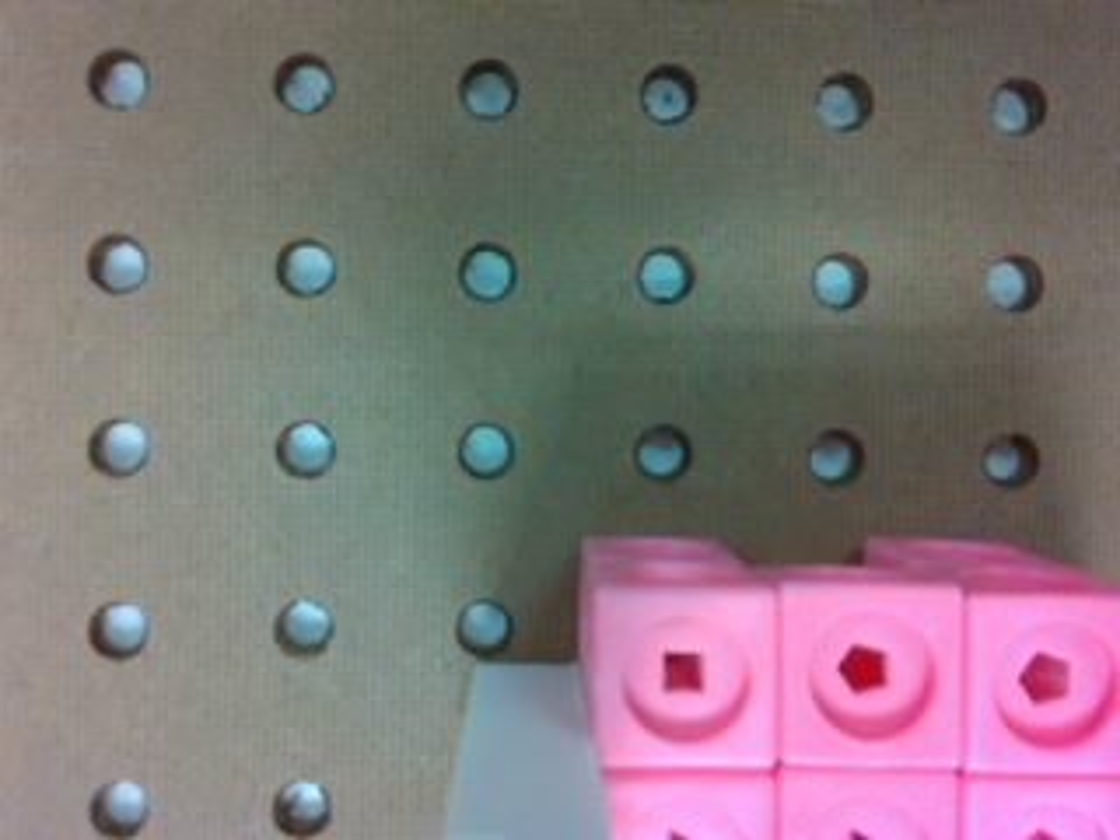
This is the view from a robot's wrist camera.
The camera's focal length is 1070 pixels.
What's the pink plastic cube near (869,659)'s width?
20 mm.
